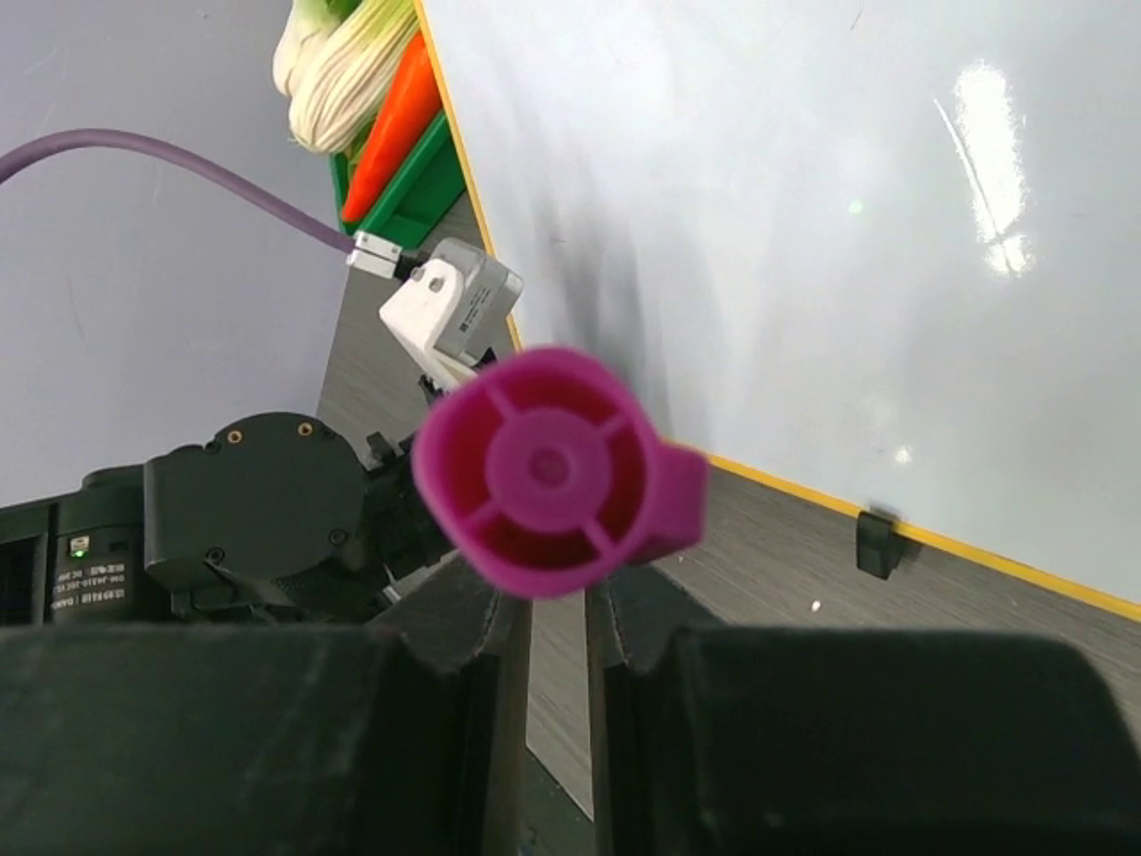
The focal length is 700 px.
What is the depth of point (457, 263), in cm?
27.0
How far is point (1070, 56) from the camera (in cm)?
16.8
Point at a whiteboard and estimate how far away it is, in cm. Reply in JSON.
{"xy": [842, 223], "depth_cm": 23.5}
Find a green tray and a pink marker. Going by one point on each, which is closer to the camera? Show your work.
Green tray: pixel (425, 188), depth ≈ 54.3 cm
Pink marker: pixel (544, 471), depth ≈ 6.5 cm
Compare the depths: 6.5 < 54.3
Closer to the camera: pink marker
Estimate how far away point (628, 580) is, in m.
0.096
